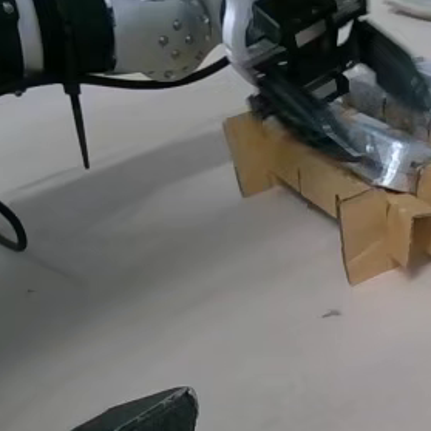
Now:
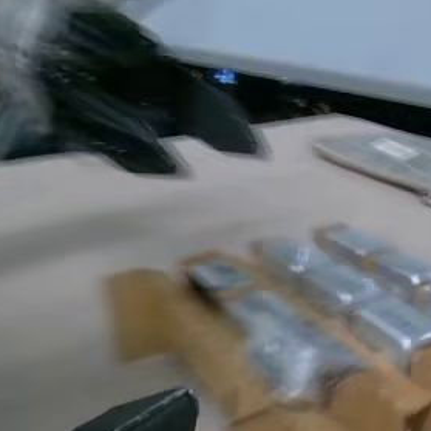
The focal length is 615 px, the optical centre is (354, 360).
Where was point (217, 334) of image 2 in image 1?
[320, 154]
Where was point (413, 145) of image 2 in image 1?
out of view
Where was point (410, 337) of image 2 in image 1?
out of view
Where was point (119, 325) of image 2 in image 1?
[239, 162]
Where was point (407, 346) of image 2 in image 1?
out of view
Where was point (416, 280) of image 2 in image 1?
out of view
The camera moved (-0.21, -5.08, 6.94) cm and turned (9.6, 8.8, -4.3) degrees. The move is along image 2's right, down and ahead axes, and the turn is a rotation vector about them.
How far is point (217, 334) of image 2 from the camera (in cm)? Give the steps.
Match in image 1: (320, 154)
Lens distortion: small
Corrected for the turn = (320, 154) rotated by (-9.6, -8.8, 4.3) degrees = (239, 256)
Disparity in y = 256 − 334 = -78 px
Pixels from centre = 256 − 360 = -104 px
Depth = (focal length × move down − pixels from centre × move ahead) ÷ disparity = (615 × (-5.08) − (-104) × 6.94) ÷ (-78) = (-3124.2 − (-721.76)) ÷ (-78) = -2402.44 ÷ (-78) = 30.8 cm
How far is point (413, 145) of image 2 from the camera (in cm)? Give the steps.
Match in image 1: out of view, so can't triangulate
Depth ≈ 66.7 cm
